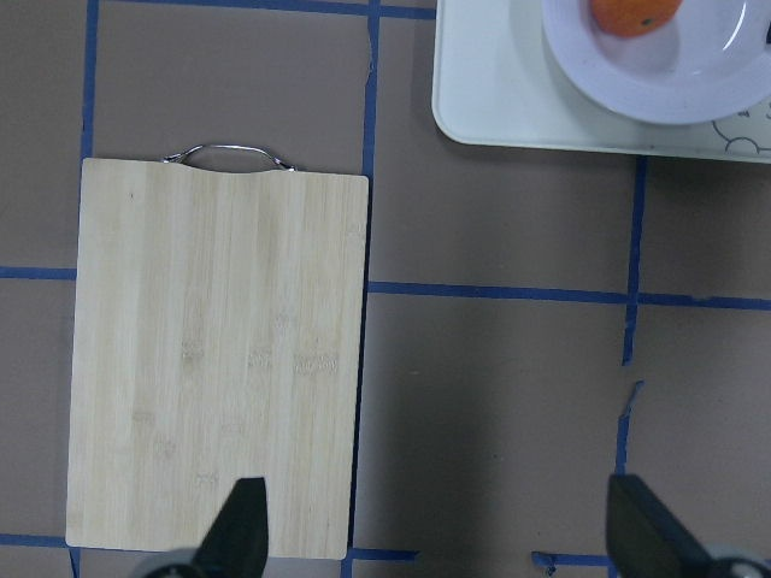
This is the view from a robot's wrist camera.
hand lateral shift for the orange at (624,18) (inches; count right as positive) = 6.9
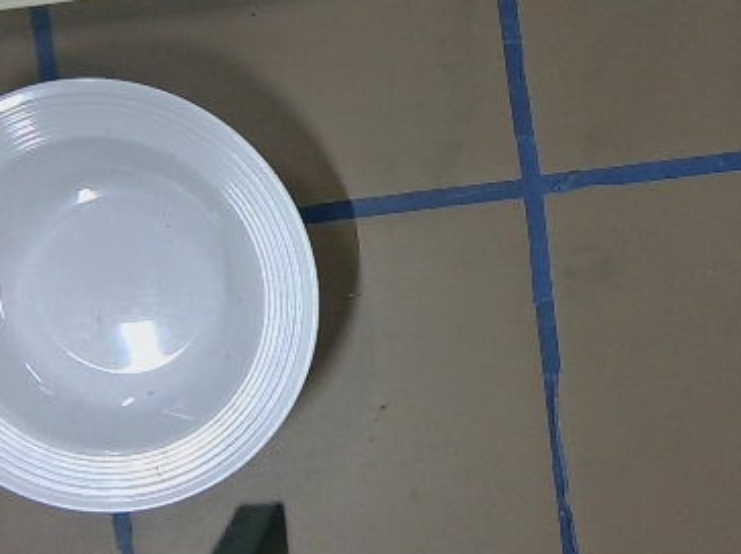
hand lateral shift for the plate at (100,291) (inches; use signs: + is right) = -8.8
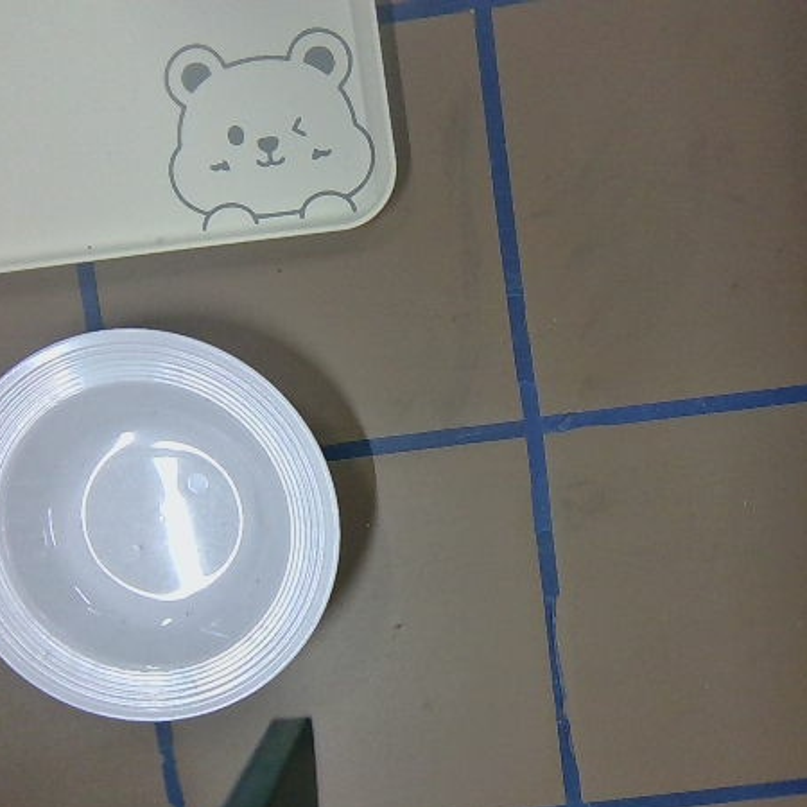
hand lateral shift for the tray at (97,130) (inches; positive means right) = -9.4
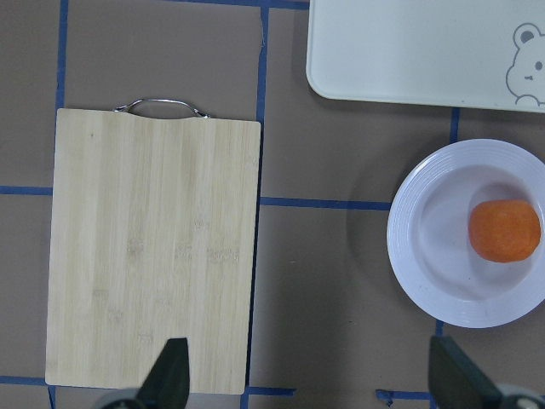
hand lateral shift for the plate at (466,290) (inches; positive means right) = 8.6
